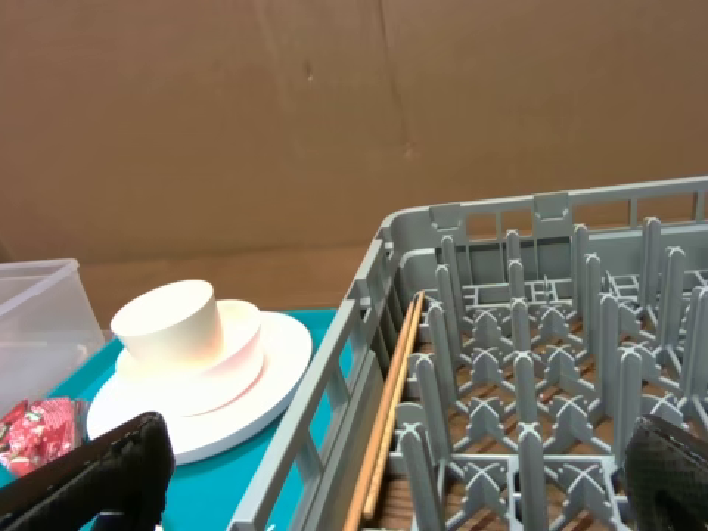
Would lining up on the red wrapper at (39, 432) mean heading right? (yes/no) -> no
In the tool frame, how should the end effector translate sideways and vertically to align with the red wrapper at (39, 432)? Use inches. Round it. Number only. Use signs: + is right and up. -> -11, -8
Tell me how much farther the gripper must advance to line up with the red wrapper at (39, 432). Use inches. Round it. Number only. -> 8
